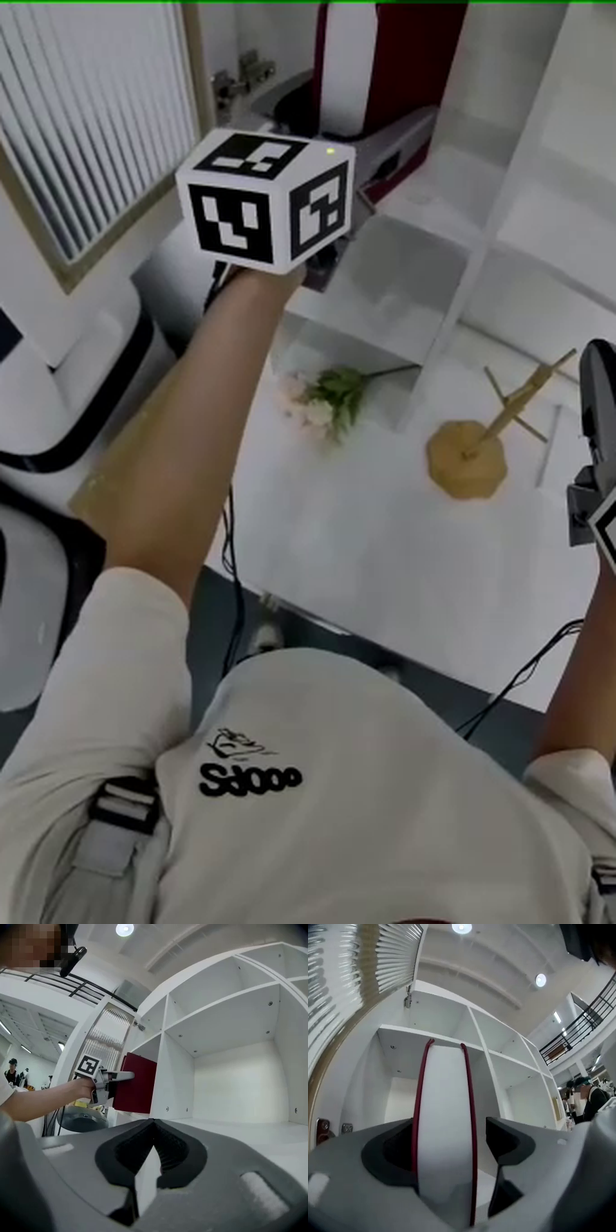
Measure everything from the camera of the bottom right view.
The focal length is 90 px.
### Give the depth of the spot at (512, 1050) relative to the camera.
59.1 cm

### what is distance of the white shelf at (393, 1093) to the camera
28.5 cm

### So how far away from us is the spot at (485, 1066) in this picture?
23.5 cm

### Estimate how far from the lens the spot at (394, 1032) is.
15.1 cm

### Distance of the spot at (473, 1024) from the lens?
31.0 cm

